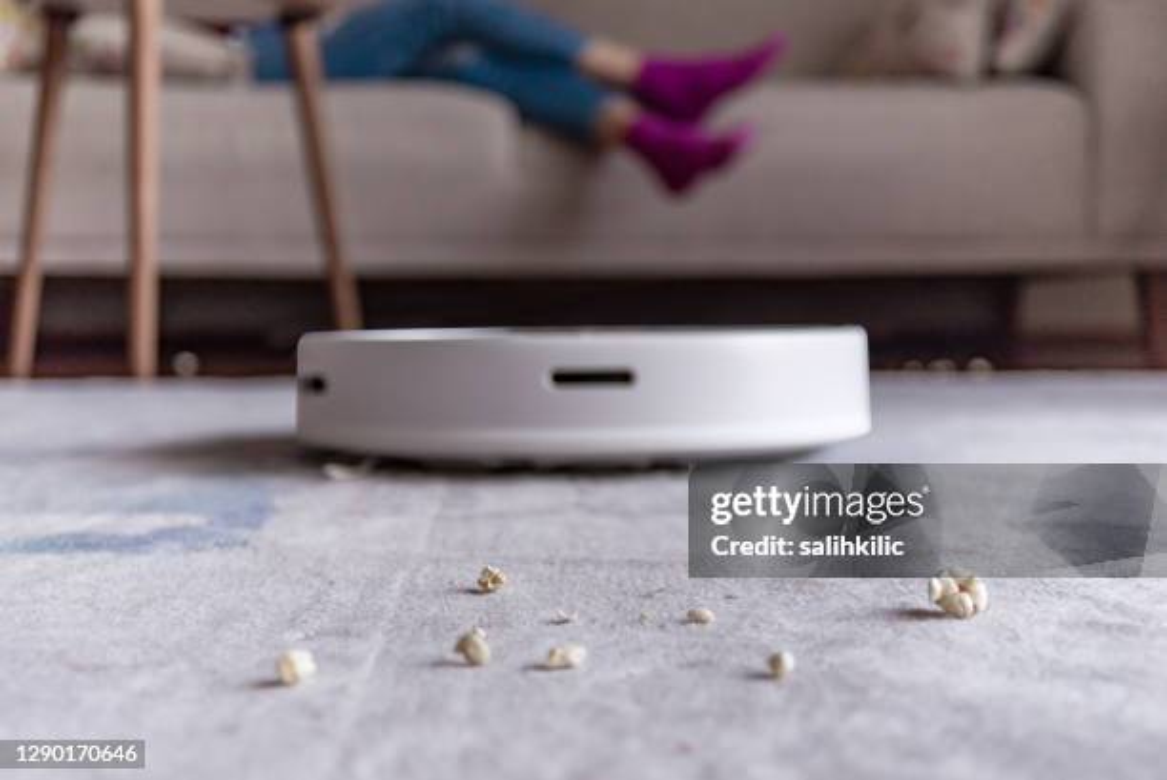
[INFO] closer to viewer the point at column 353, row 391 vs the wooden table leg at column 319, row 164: the point at column 353, row 391
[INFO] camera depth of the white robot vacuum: 1.20 meters
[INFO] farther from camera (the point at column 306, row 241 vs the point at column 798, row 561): the point at column 306, row 241
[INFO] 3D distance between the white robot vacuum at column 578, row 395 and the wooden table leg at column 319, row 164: 0.85 meters
